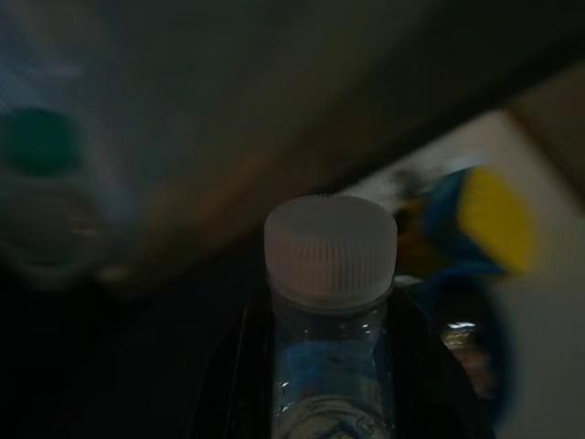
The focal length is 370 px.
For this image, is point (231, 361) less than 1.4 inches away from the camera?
No.
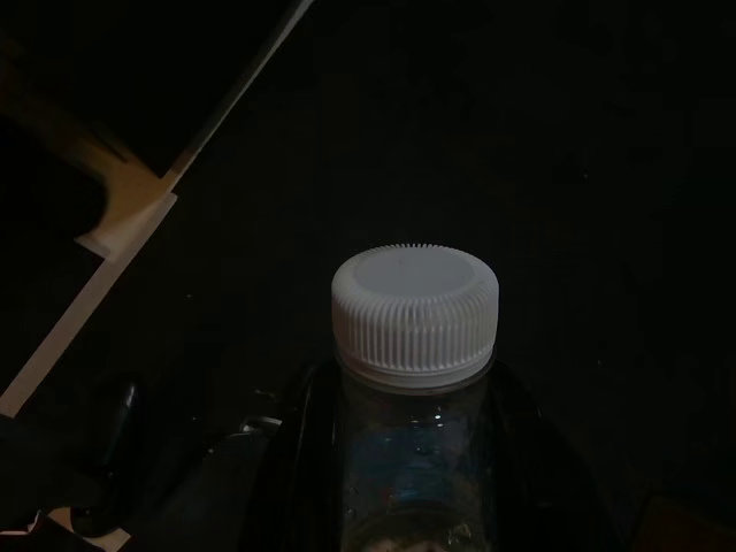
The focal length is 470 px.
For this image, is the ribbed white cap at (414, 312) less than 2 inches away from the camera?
No.
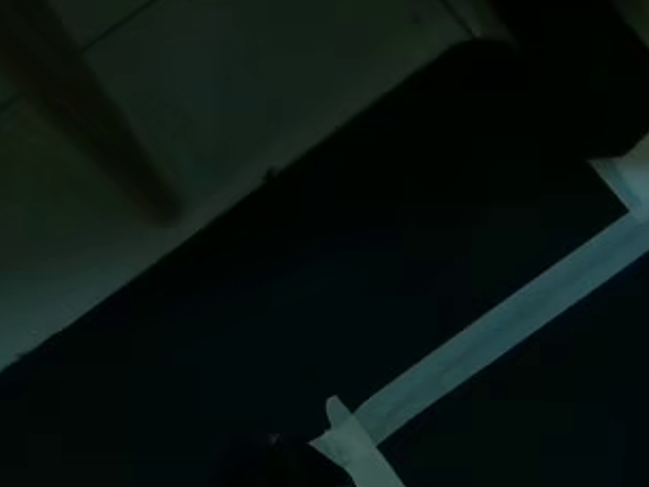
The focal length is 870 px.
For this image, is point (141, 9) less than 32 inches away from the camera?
Yes.
